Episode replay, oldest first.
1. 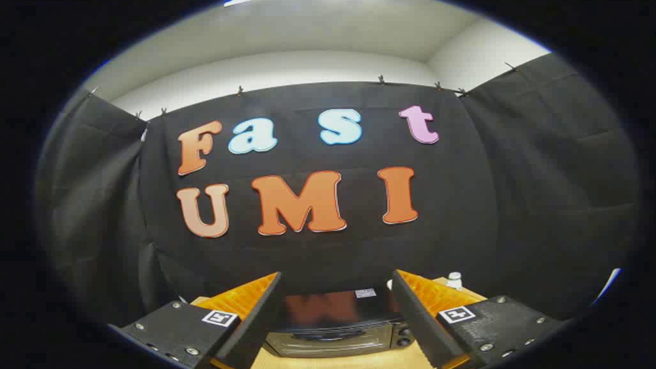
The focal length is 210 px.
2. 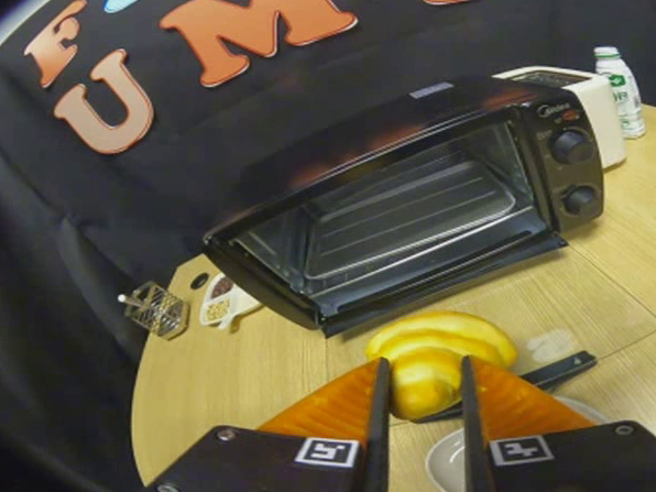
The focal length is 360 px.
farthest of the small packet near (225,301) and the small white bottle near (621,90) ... small packet
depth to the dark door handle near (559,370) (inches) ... 8.5
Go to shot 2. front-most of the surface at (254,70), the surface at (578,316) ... surface at (578,316)
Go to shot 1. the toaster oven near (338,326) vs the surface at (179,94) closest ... toaster oven near (338,326)
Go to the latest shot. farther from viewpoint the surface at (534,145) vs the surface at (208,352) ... surface at (208,352)
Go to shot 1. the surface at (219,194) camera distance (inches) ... 34.1
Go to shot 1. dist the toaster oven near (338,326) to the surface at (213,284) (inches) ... 30.6
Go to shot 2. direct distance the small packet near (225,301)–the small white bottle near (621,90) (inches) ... 30.6
